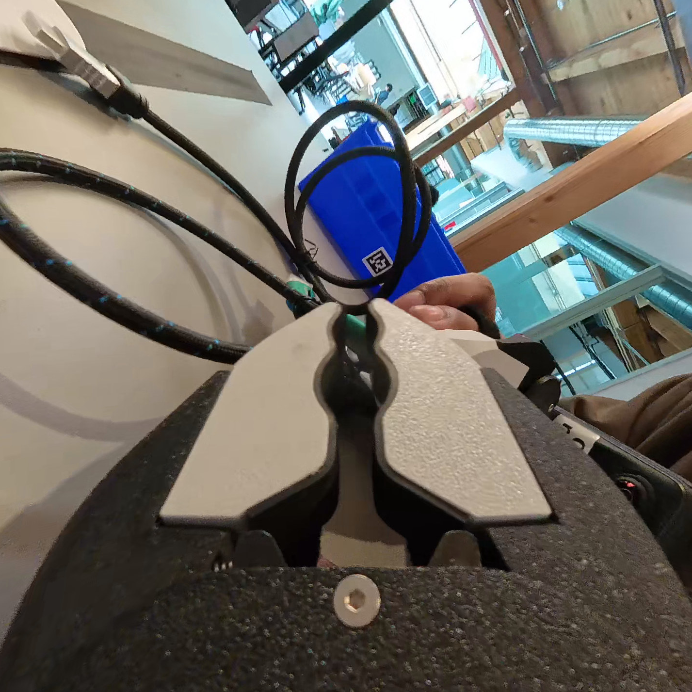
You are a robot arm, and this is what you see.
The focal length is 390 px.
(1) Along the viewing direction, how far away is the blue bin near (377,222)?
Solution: 0.43 metres.
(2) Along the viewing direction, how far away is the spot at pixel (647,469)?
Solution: 0.19 metres.
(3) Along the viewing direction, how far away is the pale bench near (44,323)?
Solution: 0.13 metres.
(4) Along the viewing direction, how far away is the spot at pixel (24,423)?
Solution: 0.11 metres.
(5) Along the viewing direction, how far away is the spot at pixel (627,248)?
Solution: 3.25 metres.
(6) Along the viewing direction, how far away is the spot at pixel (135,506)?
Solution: 0.07 metres.
